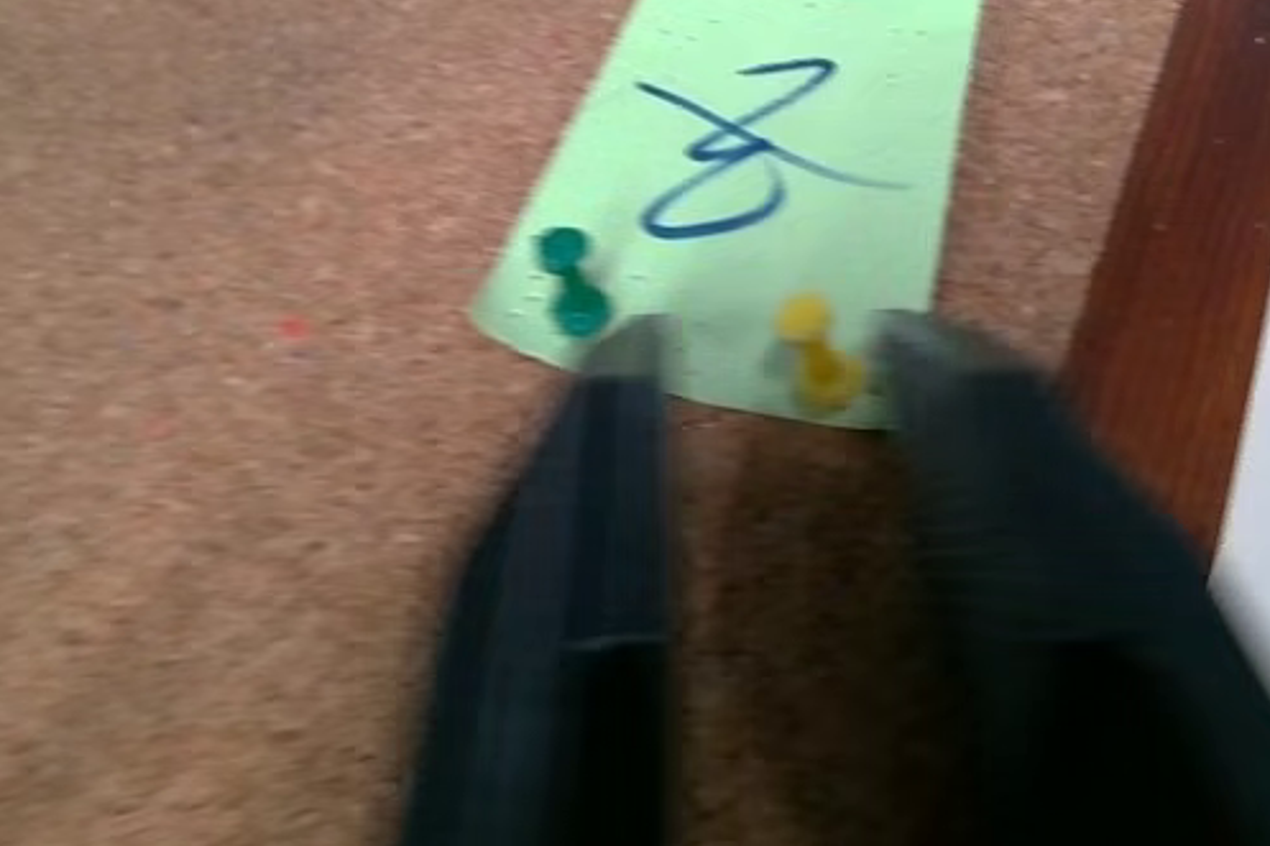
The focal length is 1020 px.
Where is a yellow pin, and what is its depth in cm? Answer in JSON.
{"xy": [826, 374], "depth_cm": 11.9}
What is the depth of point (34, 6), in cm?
20.7
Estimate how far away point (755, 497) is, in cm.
11.1
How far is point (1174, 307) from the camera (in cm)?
11.8
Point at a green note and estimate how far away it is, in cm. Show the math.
Location: (752, 154)
Opposite edges: (564, 139), (947, 202)
Span in pixels = √((947 - 564)² + (202 - 139)²) = 388 px
Actual span ≈ 5.8 cm
Distance = focal length × actual span / span in pixels = 1020 × 5.8 / 388 = 15.2 cm
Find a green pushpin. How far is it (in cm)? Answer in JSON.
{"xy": [583, 310], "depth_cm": 13.0}
